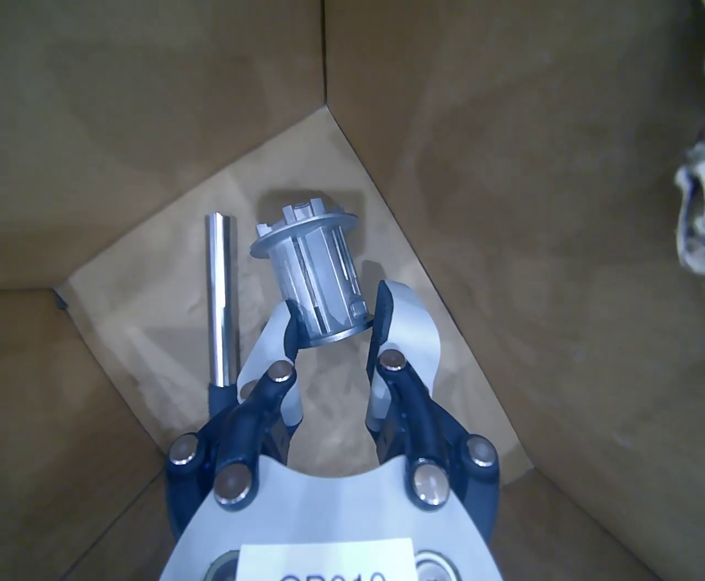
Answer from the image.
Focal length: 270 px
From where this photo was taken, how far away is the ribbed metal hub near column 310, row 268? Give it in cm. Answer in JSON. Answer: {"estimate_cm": 11.5}
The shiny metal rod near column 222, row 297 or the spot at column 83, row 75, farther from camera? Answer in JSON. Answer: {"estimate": "shiny metal rod near column 222, row 297"}
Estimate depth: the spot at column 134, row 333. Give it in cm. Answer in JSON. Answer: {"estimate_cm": 17.5}
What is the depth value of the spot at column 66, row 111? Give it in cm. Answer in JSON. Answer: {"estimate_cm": 8.3}
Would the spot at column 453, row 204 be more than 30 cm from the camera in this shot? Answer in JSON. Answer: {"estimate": false}
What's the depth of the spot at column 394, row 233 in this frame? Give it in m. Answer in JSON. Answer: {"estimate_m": 0.176}
